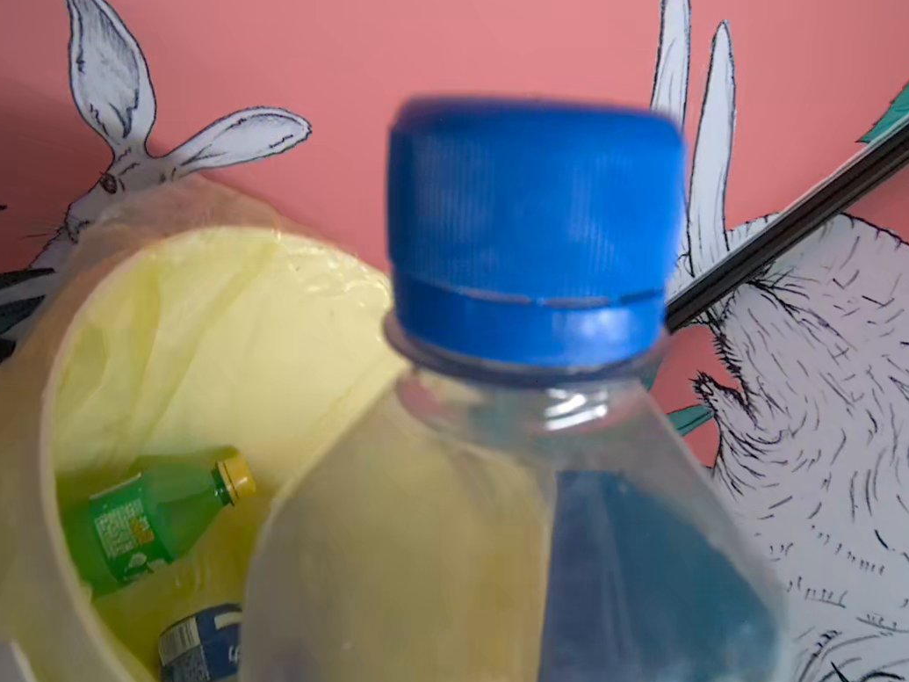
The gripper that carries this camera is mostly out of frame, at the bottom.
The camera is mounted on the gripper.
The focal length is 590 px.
Query: How far are the gripper fingertips from the yellow cap @ (240, 479)?
(A) 65cm (B) 39cm (C) 177cm (D) 107cm
Result: (B) 39cm
